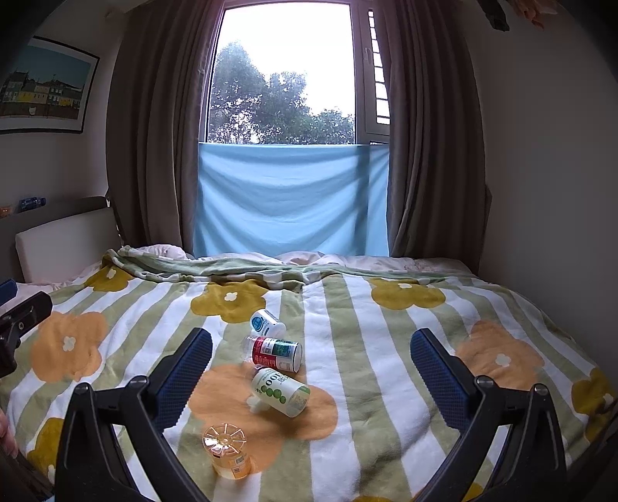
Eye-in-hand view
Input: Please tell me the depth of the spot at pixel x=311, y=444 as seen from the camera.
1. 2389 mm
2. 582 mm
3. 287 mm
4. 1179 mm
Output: 3.
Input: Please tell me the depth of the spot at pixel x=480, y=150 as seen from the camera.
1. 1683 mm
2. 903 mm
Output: 2.
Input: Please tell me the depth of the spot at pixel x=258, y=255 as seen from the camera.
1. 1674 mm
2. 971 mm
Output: 2.
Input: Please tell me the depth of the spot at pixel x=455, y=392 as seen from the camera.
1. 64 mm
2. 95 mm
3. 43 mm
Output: 1.
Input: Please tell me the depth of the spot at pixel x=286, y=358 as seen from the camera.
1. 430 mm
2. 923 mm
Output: 1.
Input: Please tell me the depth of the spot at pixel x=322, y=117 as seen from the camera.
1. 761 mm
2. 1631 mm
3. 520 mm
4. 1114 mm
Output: 4.
